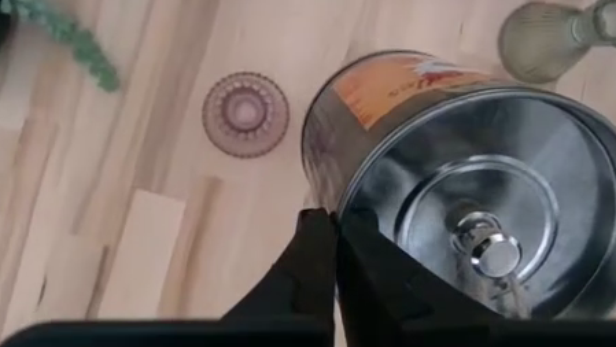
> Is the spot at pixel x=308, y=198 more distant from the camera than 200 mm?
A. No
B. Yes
B.
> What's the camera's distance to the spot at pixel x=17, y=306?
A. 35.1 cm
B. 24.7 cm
A.
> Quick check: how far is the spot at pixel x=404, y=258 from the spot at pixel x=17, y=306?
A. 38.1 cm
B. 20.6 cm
A.
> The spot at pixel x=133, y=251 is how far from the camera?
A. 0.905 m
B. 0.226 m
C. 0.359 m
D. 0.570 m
C.
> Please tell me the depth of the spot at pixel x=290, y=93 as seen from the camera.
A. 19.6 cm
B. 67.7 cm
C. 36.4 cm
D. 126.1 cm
C.
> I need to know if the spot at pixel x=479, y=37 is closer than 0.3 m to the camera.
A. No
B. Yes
A.
